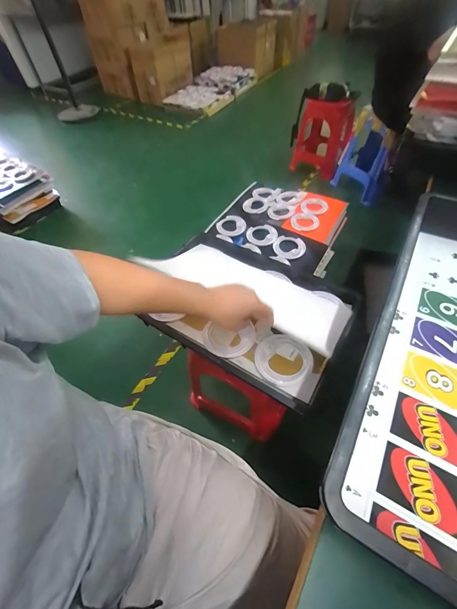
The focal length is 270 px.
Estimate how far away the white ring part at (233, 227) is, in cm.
125.9
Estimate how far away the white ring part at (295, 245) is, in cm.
114.6
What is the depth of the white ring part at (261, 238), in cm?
120.5
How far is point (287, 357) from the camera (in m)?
0.627
